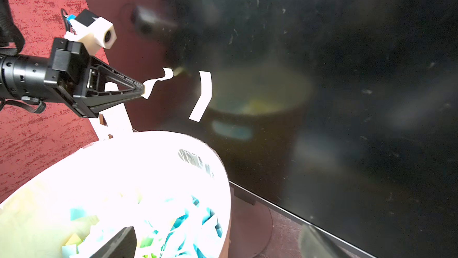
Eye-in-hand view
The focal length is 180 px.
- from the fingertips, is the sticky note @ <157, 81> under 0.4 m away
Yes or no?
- Yes.
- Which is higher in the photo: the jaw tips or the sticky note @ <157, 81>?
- The sticky note @ <157, 81>.
